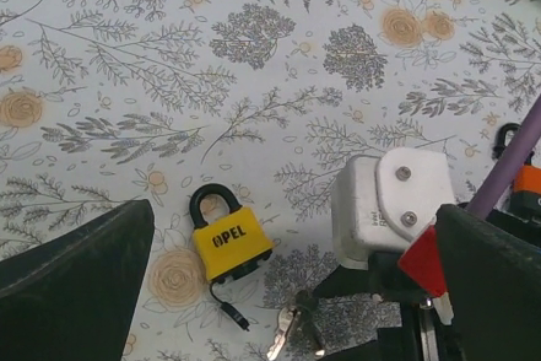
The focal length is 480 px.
Input: narrower than 8.1 cm, the padlock near (234,243)? Yes or no?
Output: yes
Input: What is the longest measurement of the padlock near (234,243)? Tell me briefly.
Output: Estimated 6.7 cm.
